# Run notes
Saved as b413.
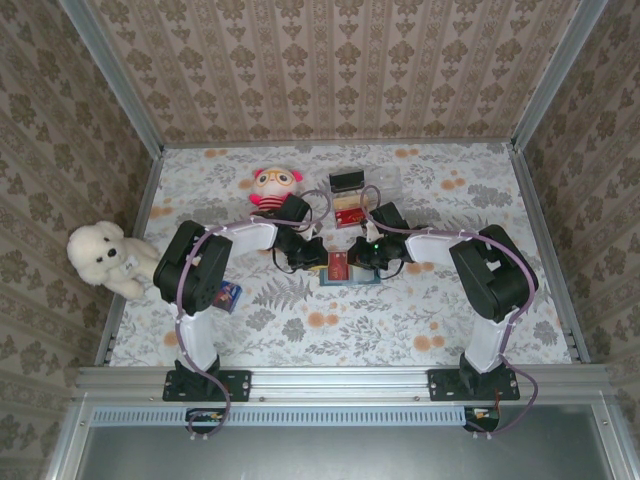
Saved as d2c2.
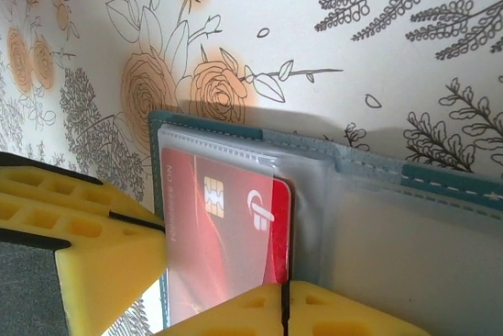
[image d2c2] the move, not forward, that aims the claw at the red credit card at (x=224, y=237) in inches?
I'd say 0.7 inches to the left and 0.4 inches up.

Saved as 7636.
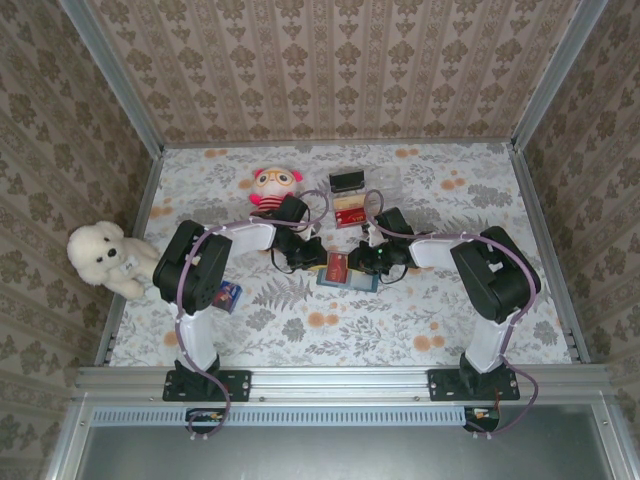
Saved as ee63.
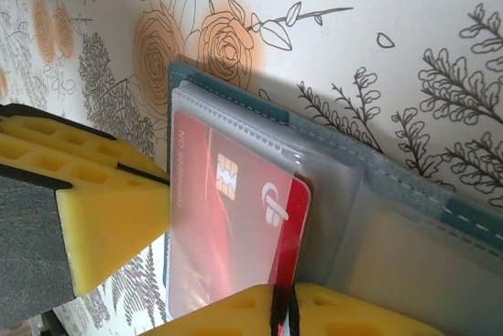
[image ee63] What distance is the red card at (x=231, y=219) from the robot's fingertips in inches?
Around 1.0 inches to the red card at (x=231, y=219).

